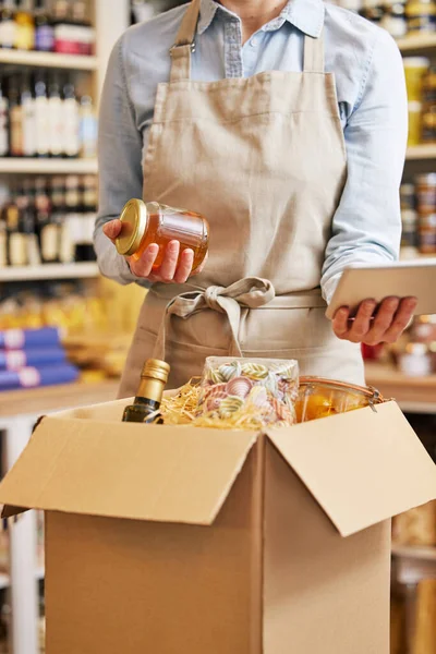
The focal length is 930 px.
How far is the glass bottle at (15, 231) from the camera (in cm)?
294.1
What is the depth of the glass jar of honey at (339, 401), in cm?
98.5
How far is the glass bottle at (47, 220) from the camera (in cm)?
300.8
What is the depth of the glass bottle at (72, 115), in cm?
301.8
